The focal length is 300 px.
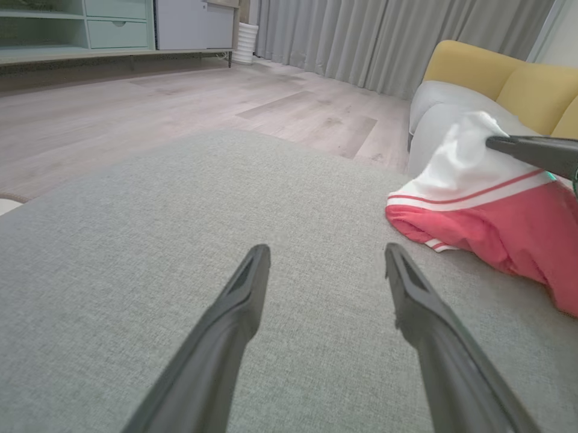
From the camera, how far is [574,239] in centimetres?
21.1

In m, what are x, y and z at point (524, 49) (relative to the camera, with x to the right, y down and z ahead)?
(2.426, -1.746, 2.754)

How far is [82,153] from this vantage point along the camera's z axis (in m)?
1.119

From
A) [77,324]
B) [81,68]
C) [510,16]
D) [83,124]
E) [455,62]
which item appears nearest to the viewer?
[77,324]

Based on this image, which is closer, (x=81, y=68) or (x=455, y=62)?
(x=81, y=68)

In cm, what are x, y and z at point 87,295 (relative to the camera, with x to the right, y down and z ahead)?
(-13.3, 5.3, 20.6)

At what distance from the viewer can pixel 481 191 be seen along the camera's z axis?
10.06 inches

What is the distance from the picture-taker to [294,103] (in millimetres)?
2218

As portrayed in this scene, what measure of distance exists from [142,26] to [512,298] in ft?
7.624

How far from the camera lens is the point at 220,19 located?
2481mm

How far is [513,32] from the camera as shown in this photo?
273.0 cm

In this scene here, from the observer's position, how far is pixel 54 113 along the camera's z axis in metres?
1.371

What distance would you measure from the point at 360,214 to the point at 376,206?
32 millimetres

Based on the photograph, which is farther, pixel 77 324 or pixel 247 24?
pixel 247 24

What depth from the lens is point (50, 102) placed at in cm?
145.9

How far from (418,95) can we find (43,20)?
225.4 cm

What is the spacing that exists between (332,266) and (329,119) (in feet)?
6.397
